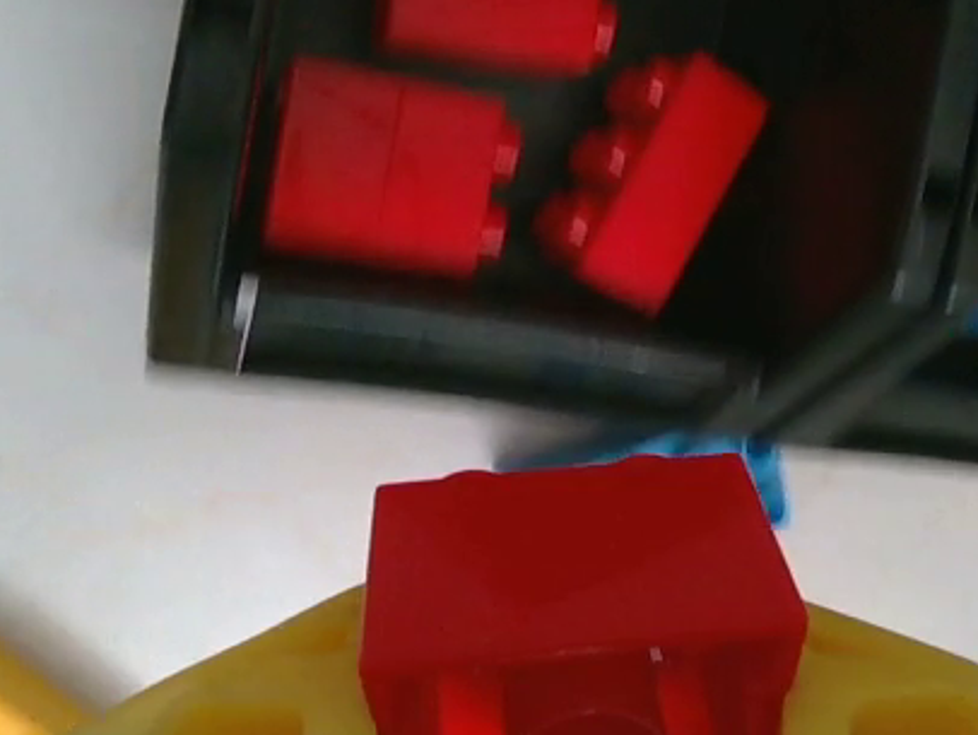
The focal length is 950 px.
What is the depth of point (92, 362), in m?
0.187
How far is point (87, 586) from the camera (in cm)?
19.2
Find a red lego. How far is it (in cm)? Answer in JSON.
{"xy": [564, 622], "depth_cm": 6.7}
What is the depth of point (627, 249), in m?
0.186
